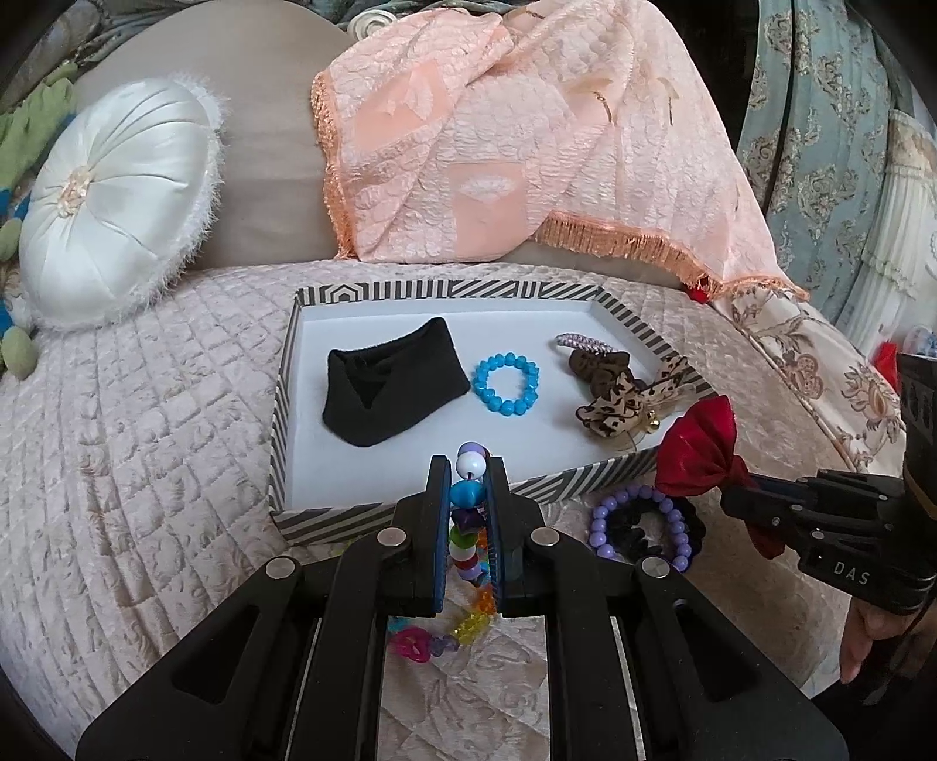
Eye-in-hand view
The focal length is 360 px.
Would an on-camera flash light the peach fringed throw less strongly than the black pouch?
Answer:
yes
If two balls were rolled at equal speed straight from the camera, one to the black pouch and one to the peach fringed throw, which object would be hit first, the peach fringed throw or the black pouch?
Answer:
the black pouch
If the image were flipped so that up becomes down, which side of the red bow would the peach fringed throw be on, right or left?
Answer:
left
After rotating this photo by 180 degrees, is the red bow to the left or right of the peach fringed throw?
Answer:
left
